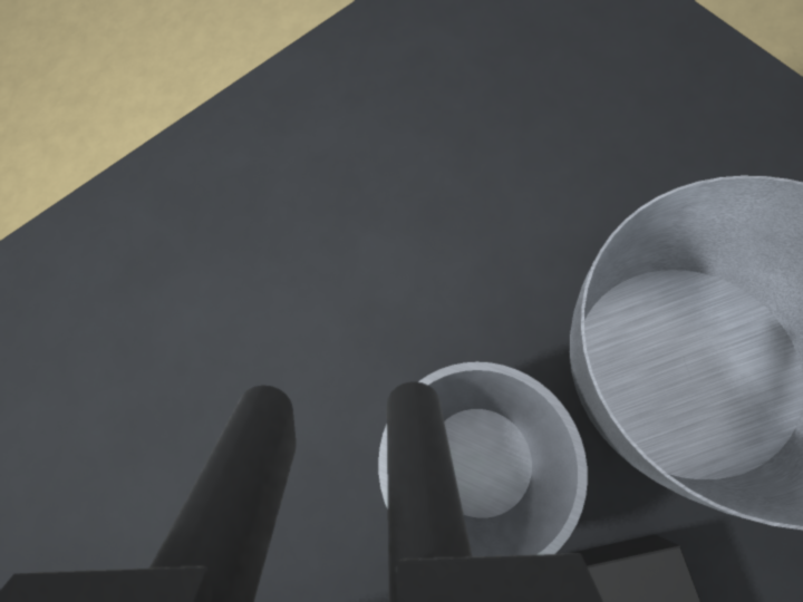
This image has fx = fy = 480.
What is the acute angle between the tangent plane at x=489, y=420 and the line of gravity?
90 deg

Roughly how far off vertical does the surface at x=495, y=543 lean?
13 deg

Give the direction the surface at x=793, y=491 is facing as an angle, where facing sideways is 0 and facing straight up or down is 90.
10 deg

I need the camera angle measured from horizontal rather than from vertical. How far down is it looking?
71 deg

